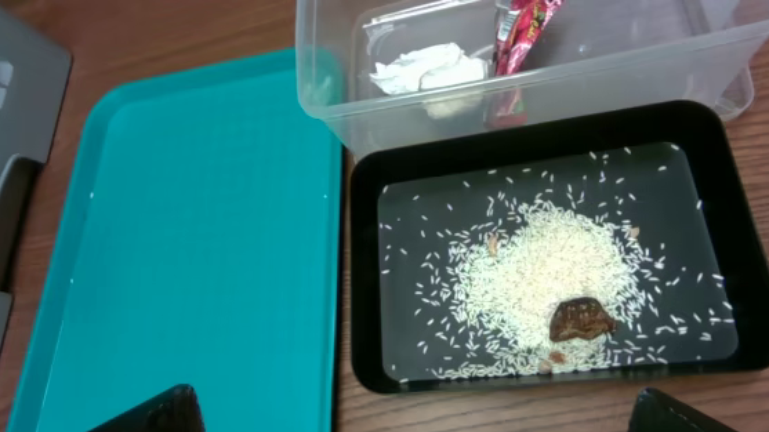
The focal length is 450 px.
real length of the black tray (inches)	10.9
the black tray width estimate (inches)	7.3
